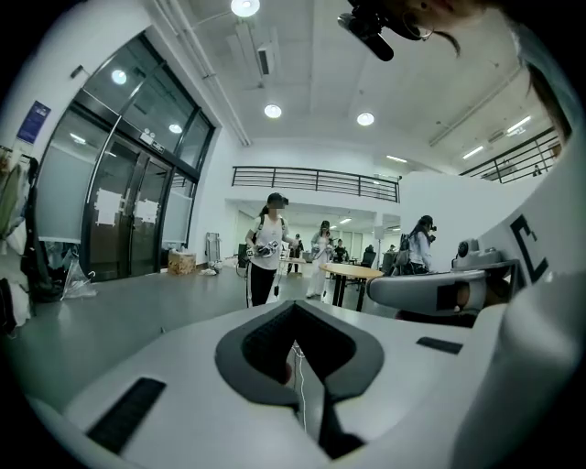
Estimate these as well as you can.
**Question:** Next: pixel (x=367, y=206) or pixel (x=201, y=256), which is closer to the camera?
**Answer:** Pixel (x=201, y=256)

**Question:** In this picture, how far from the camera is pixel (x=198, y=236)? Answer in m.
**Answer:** 3.30 m

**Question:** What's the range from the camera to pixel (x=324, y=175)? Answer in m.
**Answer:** 4.35 m

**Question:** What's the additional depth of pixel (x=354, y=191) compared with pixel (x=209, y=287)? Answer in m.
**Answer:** 1.92 m

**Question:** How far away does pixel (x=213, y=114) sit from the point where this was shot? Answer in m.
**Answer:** 2.88 m

